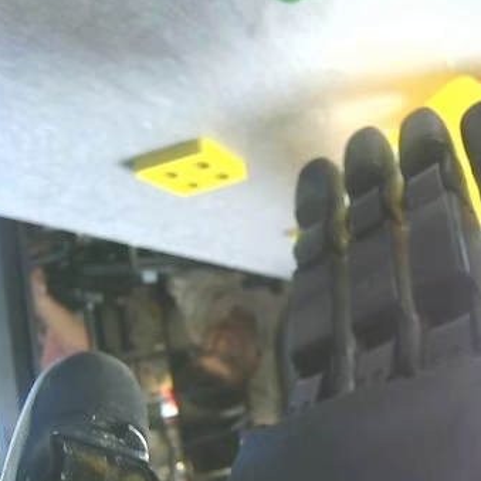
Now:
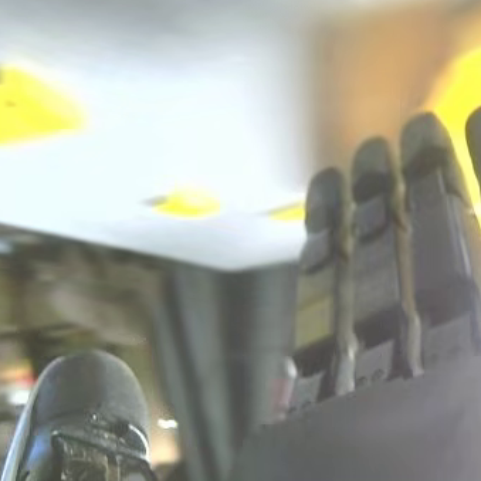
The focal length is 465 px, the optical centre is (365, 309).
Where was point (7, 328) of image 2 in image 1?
[156, 348]
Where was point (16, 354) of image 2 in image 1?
[162, 370]
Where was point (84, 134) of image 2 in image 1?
[246, 183]
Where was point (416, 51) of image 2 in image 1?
out of view
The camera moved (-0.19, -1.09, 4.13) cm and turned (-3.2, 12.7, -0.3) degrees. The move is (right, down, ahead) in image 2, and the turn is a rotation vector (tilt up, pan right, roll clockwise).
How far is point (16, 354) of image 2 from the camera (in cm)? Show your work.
Match in image 1: (162, 370)
Lens distortion: small
Without the rotation = (162, 370) rotated by (3.2, -12.7, 0.3) degrees = (25, 349)
Disparity in x = 25 - 16 = 9 px, too small to triangulate
Estimated depth ~ 130.3 cm
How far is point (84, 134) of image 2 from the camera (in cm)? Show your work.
Match in image 1: (246, 183)
Lens distortion: small
Without the rotation = (246, 183) rotated by (3.2, -12.7, 0.3) degrees = (125, 141)
Disparity in x = 125 - 84 = 41 px
Pixels from centre = 125 - 365 = -240 px
Depth = (focal length * move right - pixels from centre * move ahead) / disparity = (465 * (-0.19) - (-240) * 4.13) / 41 = (-88.35 - (-991.2)) / 41 = 902.85 / 41 = 22.0 cm
